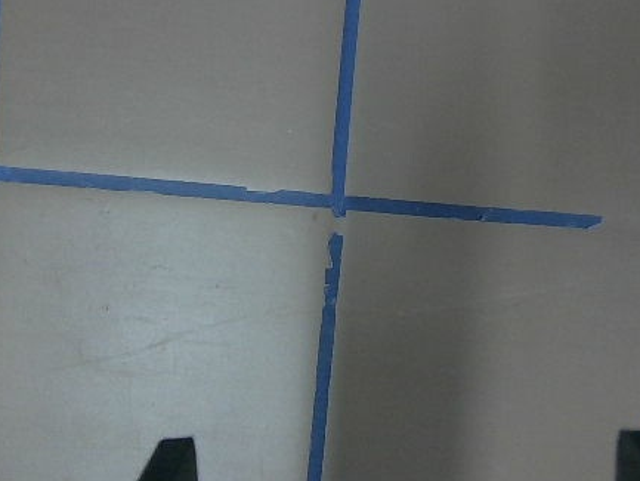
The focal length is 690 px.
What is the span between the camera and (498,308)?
18.83 inches

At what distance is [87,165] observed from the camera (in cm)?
46.9

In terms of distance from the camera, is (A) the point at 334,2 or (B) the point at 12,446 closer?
(A) the point at 334,2

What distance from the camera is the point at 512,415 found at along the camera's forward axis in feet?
1.59

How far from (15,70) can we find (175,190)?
0.13 metres

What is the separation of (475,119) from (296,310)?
181 millimetres

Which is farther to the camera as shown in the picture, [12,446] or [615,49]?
[12,446]

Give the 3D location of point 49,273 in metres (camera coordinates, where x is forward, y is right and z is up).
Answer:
(0.477, -0.184, -0.022)

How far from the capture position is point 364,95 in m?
0.46

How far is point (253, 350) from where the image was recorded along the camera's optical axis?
482 millimetres

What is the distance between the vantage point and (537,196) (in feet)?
1.54

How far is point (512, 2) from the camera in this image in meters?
0.46

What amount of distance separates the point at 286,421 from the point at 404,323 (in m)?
0.11

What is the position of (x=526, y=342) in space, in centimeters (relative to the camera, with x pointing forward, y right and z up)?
(48.1, 14.5, -7.2)

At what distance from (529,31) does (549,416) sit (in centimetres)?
27.0

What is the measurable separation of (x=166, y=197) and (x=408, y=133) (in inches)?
6.75

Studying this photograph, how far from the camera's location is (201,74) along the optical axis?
46.3 cm

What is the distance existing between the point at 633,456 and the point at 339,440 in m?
0.37

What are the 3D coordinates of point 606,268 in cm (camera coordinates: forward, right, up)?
(47.5, 20.1, -2.0)

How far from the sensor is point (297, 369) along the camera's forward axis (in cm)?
48.4
